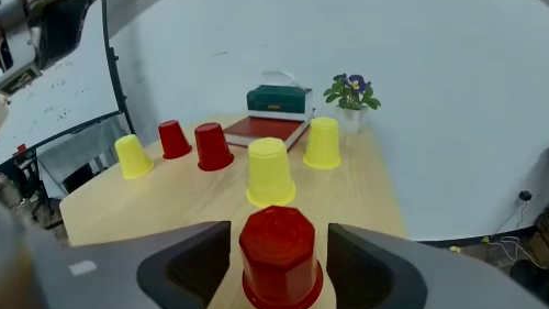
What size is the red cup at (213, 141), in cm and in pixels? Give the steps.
Real size ≈ 8.6 cm
Edge pixels: (211, 122), (216, 169)
Size in the image = √((216 - 211)² + (169 - 122)²) = 47 px
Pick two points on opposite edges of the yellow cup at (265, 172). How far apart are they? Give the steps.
Real size ≈ 4.9 cm
Edge pixels: (249, 172), (289, 172)
Size in the image = 289 - 249 = 40 px
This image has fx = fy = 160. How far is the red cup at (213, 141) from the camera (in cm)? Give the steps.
Distance from the camera = focal length × real size / size in the image = 160 × 8.6 / 47 = 29.3 cm
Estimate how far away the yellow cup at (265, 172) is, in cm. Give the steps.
Distance from the camera = focal length × real size / size in the image = 160 × 4.9 / 40 = 19.6 cm
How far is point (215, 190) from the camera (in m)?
0.243
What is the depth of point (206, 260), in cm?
7.7
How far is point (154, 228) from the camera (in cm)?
17.5
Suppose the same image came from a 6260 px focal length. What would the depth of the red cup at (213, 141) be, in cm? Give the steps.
Distance from the camera = focal length × real size / size in the image = 6260 × 8.6 / 47 = 1145.4 cm
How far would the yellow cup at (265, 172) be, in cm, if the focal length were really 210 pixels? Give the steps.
Distance from the camera = focal length × real size / size in the image = 210 × 4.9 / 40 = 25.7 cm
